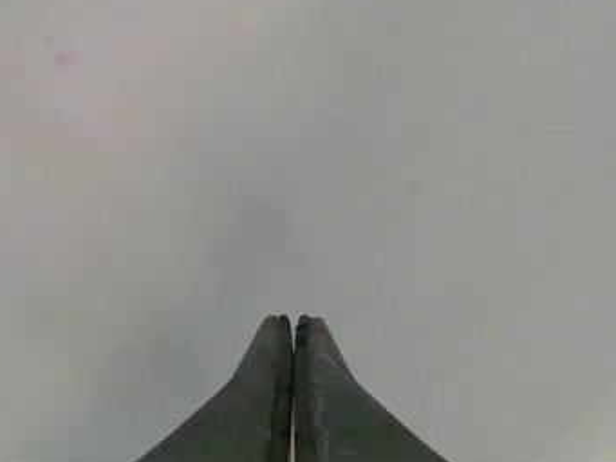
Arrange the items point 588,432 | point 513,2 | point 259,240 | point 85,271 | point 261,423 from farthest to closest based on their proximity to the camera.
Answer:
1. point 85,271
2. point 259,240
3. point 513,2
4. point 588,432
5. point 261,423

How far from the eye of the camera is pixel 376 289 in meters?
0.252

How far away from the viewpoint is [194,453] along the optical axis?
0.272 ft

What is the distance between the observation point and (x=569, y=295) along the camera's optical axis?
0.233m

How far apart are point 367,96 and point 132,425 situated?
142mm

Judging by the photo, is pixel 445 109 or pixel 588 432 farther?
pixel 445 109

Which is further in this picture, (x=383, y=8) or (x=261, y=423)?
(x=383, y=8)

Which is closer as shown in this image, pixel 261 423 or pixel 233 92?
pixel 261 423

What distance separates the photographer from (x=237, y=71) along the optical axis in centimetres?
27.6

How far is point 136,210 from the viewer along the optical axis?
0.284 meters

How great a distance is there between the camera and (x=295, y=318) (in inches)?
10.25

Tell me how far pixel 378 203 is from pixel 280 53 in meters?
0.064

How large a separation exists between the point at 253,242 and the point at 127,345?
0.061m

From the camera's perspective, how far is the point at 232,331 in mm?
267

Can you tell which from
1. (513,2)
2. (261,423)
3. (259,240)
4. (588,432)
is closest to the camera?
(261,423)

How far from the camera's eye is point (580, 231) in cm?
23.4

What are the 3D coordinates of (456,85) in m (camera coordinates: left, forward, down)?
(-0.048, 0.251, -0.047)

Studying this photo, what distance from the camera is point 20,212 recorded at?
301mm

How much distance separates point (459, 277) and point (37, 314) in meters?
0.159

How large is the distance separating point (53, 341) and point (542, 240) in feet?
0.589

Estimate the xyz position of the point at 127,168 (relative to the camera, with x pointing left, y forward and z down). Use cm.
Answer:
(6.7, 28.7, -2.3)

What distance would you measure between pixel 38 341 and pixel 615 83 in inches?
8.67

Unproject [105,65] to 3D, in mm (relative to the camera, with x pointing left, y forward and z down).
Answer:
(77, 295, -63)
